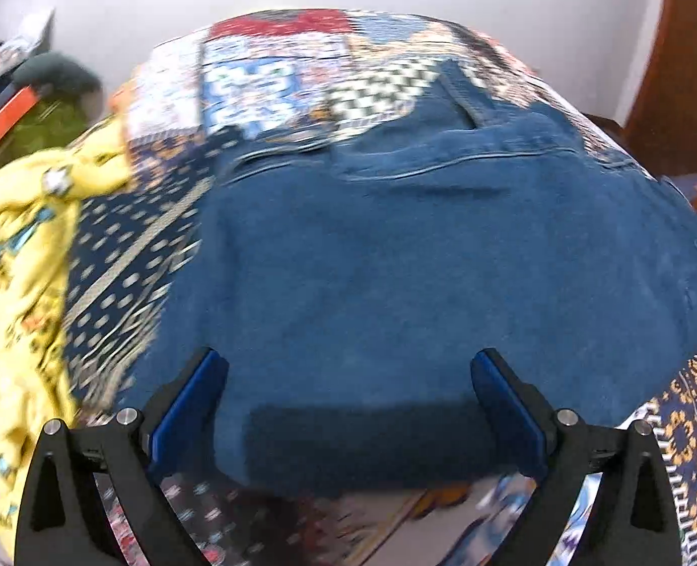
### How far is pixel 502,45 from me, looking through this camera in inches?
about 41.9 in

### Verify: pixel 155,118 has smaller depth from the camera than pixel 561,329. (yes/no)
no

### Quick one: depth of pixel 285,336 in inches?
about 5.3 in

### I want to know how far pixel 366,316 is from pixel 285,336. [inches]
about 1.5 in

